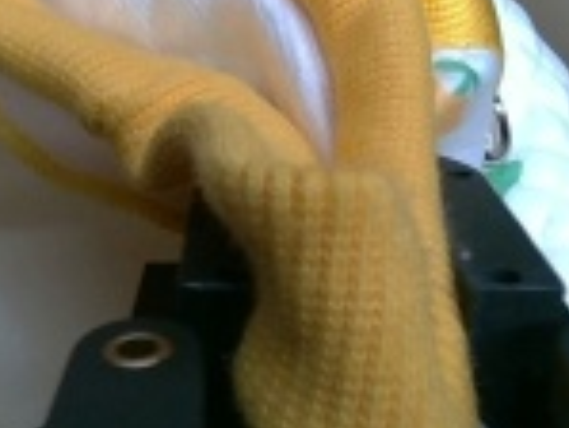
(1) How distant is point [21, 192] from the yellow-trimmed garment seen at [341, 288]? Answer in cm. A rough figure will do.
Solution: They're about 15 centimetres apart.
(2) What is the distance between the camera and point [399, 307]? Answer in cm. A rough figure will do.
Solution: The camera is 7 centimetres from point [399, 307].
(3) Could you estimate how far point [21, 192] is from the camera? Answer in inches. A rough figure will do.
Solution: It's about 8 inches away.
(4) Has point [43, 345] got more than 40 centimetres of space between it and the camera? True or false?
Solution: False.
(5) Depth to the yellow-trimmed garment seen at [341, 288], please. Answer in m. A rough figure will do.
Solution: Around 0.07 metres.
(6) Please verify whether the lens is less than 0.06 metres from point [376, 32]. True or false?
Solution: False.
